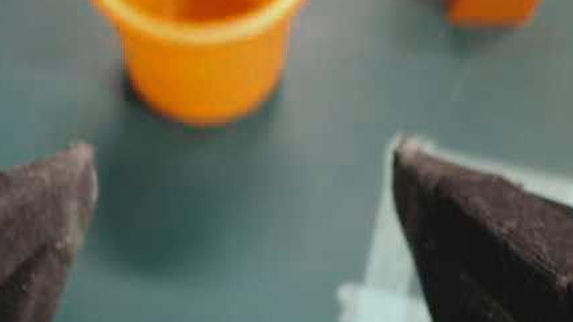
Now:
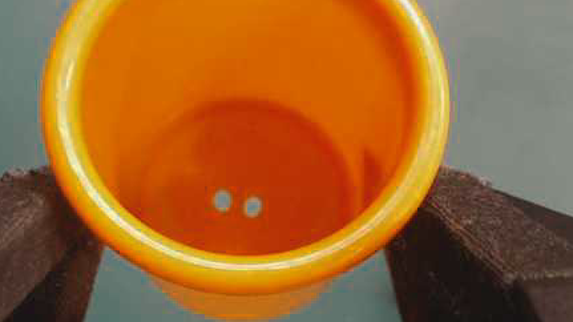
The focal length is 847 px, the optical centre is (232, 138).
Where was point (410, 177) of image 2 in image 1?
moved
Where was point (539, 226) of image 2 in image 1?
on the gripper
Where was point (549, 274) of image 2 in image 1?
on the gripper
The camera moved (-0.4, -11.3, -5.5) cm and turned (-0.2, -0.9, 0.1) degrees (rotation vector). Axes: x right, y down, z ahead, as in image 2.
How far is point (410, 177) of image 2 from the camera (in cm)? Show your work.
In image 1: it moved, so can't triangulate
Depth ≈ 11.3 cm
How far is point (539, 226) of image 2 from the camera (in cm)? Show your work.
In image 1: it moves with the camera, so can't triangulate
Depth ≈ 10.4 cm
